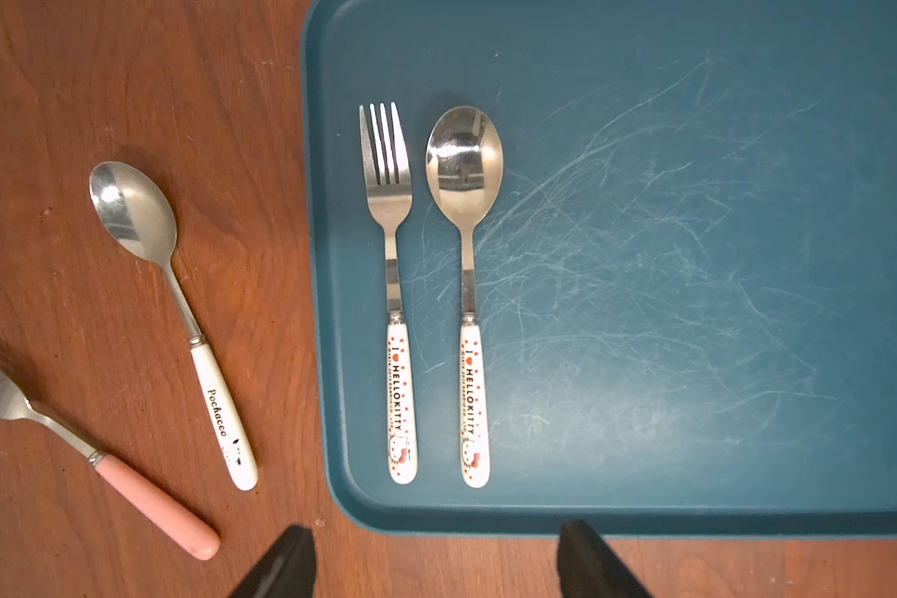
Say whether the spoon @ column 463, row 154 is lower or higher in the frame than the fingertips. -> Higher
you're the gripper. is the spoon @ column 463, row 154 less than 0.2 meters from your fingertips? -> Yes
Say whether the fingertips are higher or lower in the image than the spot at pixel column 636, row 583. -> Higher
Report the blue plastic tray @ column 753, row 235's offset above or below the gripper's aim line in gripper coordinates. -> 0.022 meters up
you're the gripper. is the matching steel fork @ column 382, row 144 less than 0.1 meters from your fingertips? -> No
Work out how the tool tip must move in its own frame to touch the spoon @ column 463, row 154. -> 0.009 meters to the right, then 0.059 meters up, then 0.131 meters forward
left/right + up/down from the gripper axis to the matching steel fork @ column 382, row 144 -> 0.030 meters to the left, then 0.060 meters up
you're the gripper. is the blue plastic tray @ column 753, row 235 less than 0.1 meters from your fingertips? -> No
